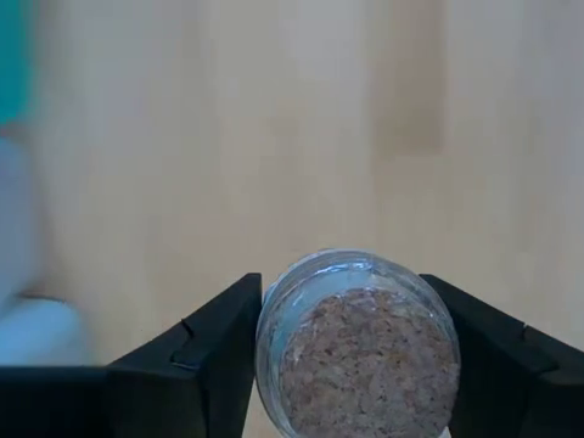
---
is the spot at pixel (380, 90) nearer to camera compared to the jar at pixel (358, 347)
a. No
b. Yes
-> a
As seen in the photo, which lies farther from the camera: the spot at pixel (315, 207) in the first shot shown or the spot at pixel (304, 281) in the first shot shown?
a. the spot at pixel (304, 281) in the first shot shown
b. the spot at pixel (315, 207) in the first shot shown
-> b
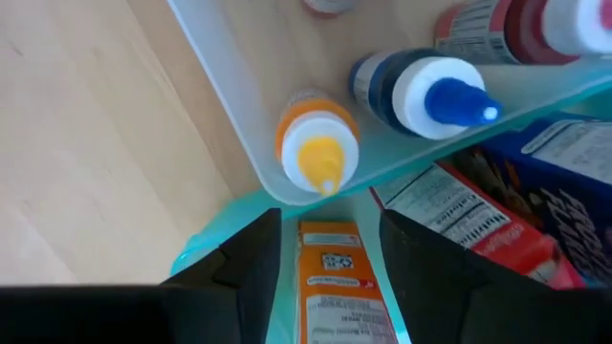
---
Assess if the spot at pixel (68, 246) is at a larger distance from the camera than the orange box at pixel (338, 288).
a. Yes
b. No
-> a
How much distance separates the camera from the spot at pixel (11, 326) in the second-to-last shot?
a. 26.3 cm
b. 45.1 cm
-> a
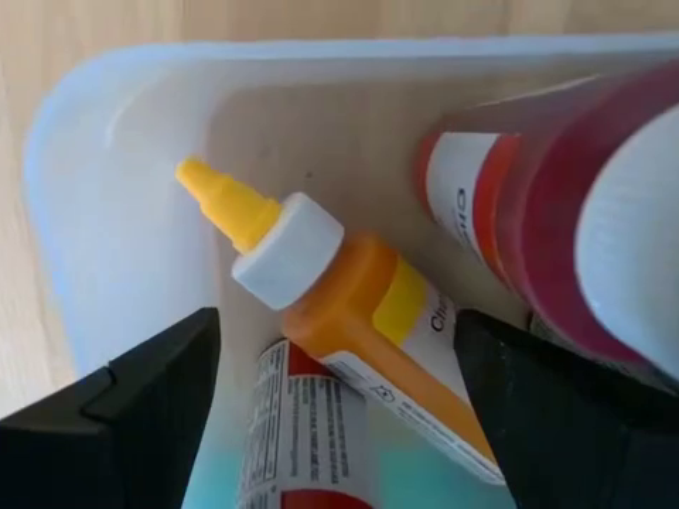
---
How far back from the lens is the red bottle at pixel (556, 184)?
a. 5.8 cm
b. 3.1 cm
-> a
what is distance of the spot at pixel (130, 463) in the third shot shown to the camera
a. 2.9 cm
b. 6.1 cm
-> b
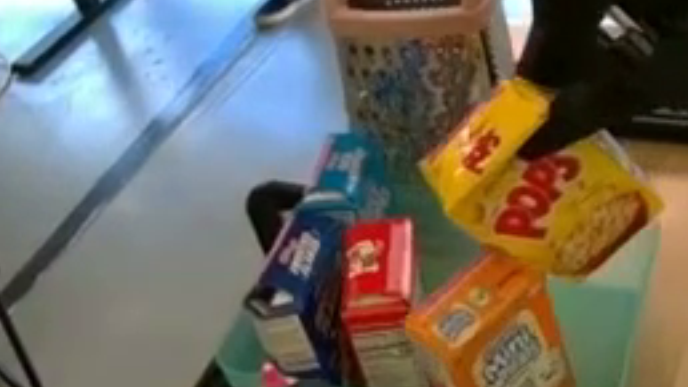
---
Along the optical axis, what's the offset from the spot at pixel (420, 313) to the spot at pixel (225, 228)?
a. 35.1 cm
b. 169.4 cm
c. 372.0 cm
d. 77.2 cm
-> b
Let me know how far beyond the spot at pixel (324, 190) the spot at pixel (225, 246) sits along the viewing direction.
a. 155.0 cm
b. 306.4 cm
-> a
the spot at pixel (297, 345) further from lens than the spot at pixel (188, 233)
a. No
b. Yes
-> a
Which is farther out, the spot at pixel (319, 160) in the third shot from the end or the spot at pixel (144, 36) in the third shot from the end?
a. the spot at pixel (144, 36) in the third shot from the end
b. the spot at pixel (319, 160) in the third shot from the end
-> a
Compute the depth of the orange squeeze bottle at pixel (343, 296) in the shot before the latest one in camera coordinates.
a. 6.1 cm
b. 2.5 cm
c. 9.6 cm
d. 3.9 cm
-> c
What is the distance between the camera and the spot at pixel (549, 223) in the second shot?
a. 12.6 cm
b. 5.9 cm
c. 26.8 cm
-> a
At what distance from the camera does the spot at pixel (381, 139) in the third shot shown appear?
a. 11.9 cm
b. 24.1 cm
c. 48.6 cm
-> a
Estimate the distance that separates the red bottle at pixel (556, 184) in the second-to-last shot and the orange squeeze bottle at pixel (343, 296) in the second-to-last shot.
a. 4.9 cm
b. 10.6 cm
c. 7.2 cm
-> a
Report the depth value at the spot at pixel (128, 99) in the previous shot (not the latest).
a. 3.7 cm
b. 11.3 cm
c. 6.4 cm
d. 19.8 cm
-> b
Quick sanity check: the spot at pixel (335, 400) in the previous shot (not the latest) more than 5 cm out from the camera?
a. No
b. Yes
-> b
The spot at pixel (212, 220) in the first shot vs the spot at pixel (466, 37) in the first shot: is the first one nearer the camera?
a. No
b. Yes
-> a
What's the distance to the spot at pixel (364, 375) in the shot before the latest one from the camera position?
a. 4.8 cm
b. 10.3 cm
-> b
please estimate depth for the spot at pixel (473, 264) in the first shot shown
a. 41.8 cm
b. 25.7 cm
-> b
